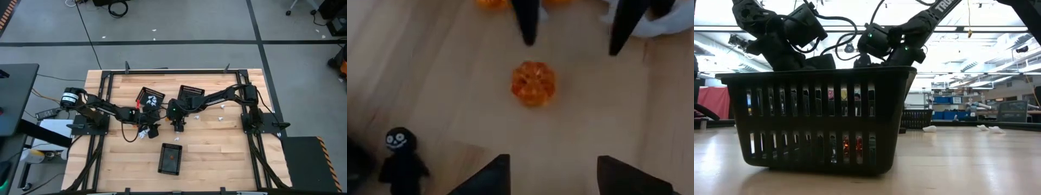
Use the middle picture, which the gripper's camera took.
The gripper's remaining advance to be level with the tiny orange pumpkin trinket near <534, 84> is 4.2 centimeters.
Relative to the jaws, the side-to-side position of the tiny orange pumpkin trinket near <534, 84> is 1.1 centimeters to the left.
